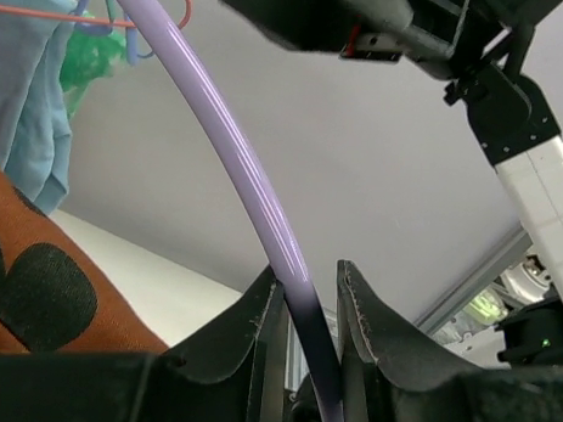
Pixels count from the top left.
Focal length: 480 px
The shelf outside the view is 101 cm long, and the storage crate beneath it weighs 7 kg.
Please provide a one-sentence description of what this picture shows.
A black robotic gripper is positioned at a glossy, curved bar in an indoor space, with pieces of fabric at the left and parts of a robot arm at the right.
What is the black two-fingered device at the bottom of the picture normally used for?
Grasping and holding objects
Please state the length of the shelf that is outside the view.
The shelf is 101 cm long.
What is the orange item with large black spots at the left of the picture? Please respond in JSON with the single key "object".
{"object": "fabric"}
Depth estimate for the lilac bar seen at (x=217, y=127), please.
Depth: 0.12 meters.
